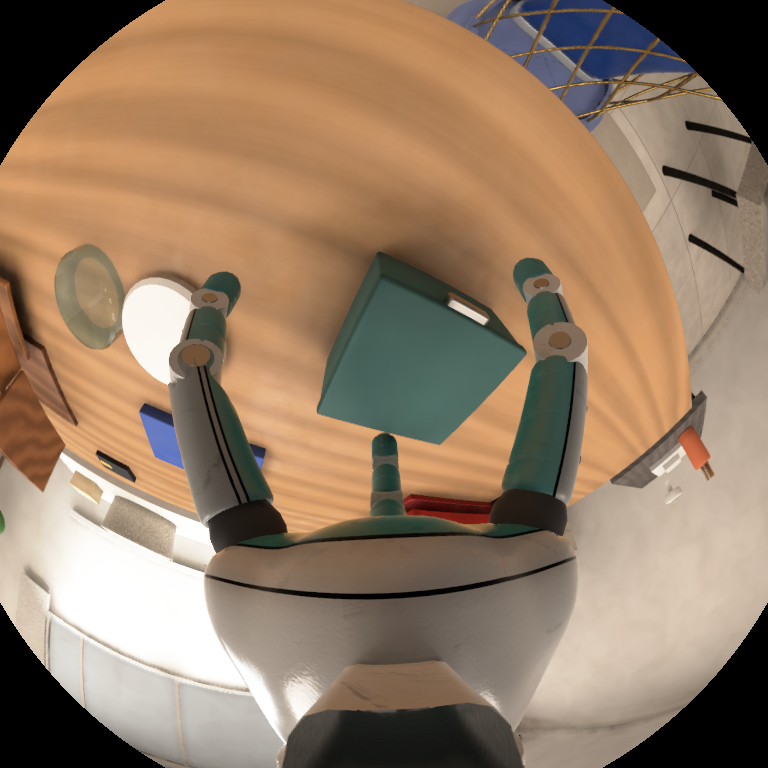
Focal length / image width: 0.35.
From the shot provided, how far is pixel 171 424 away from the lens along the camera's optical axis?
22.2 cm

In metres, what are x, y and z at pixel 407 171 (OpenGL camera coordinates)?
(0.013, 0.115, -0.112)

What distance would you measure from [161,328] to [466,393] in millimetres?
222

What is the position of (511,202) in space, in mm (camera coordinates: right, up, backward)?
(77, 110, -122)

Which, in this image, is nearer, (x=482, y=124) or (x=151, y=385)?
(x=482, y=124)

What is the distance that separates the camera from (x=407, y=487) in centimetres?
35.0

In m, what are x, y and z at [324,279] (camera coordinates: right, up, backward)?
(-0.037, 0.065, -0.154)

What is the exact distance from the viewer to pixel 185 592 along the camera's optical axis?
1.132m

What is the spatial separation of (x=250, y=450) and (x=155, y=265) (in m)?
0.177

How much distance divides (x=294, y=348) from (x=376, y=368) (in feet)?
0.272

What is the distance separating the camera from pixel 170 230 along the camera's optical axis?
114 mm

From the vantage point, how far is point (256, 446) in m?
0.266

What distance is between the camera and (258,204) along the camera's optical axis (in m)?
0.117

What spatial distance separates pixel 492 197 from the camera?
0.121m

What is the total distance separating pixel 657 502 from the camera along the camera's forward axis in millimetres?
1217

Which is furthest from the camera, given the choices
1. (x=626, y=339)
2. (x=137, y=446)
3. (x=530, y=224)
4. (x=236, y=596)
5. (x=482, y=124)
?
(x=137, y=446)

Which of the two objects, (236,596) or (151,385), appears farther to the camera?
(151,385)

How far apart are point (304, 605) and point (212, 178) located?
7.41 inches

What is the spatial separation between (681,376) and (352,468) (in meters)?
0.548

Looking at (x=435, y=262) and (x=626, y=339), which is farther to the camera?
(x=626, y=339)

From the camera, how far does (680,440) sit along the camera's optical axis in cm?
56.8

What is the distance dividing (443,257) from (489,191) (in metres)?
0.052

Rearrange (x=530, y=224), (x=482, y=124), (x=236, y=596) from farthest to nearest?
(x=530, y=224) > (x=482, y=124) > (x=236, y=596)
